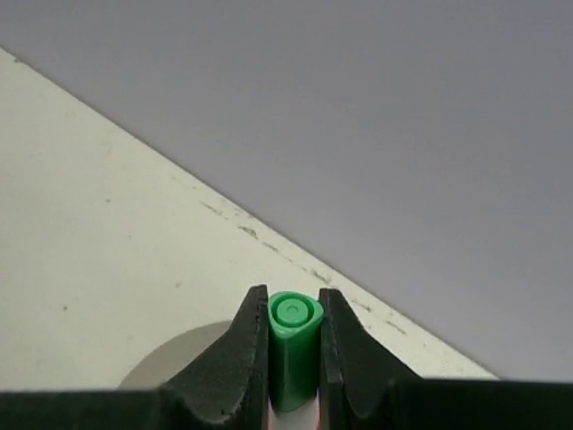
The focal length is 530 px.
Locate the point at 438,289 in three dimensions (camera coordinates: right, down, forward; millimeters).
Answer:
(112, 55, 386)

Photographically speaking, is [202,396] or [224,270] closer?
[202,396]

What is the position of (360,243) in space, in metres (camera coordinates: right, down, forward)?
(0.058, 0.022, 0.410)

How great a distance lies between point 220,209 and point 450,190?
0.210 metres

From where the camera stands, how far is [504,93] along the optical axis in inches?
11.22

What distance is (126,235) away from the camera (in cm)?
43.4

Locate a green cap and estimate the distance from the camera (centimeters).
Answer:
(294, 329), 11.7 centimeters

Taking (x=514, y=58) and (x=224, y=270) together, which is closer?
(x=514, y=58)

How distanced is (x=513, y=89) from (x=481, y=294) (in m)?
0.149

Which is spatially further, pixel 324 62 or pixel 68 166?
pixel 68 166

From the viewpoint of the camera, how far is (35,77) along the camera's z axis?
0.551m

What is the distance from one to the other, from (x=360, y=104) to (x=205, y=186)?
191 mm

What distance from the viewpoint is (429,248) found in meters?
0.372

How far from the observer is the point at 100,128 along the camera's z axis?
51.3cm

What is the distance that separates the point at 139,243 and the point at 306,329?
1.099 feet

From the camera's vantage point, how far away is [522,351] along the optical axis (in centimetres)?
37.0

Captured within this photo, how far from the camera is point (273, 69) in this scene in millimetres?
371

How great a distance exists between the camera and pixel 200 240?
441mm
